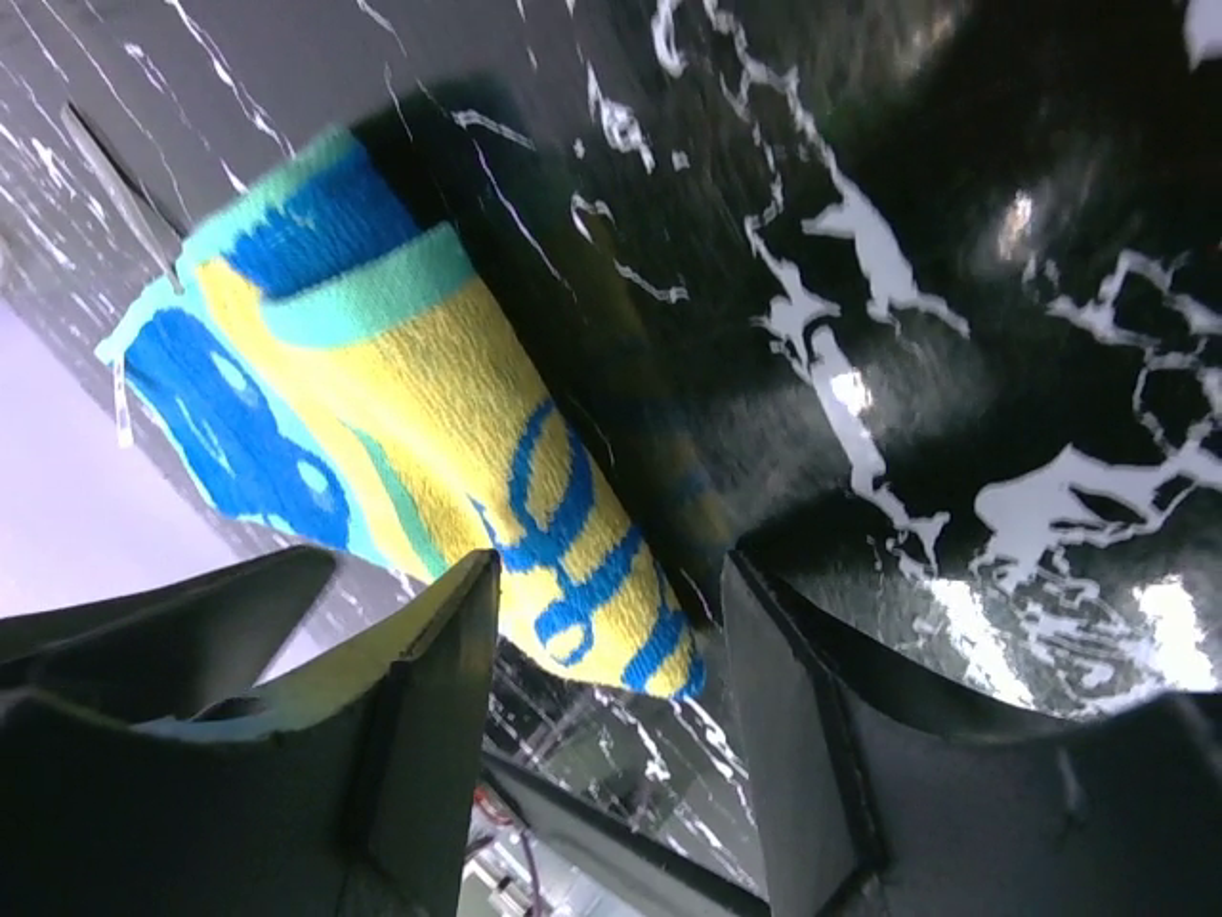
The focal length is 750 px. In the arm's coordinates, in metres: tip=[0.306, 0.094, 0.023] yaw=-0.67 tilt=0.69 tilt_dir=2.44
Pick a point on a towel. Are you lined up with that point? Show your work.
Towel: pixel (346, 392)
Going straight down, the gripper lands at: (614, 559)
Gap right in the picture ≈ -0.048 m
Gap up in the picture ≈ 0.031 m
Picture right, in the arm's axes = (cos(yaw), sin(yaw)) = (cos(-0.67), sin(-0.67)) = (0.784, -0.621)
Picture up, in the arm's axes = (-sin(yaw), cos(yaw)) = (0.621, 0.784)
Move = gap right × picture right + gap up × picture up = -0.048 × (0.784, -0.621) + 0.031 × (0.621, 0.784) = (-0.018, 0.054) m
Target = tip + move = (0.306, 0.094) + (-0.018, 0.054) = (0.288, 0.148) m
Length of the move = √((-0.018)² + 0.054²) = 0.057 m
Lined up (within 0.02 m)? 0.057 ≥ 0.02, so no
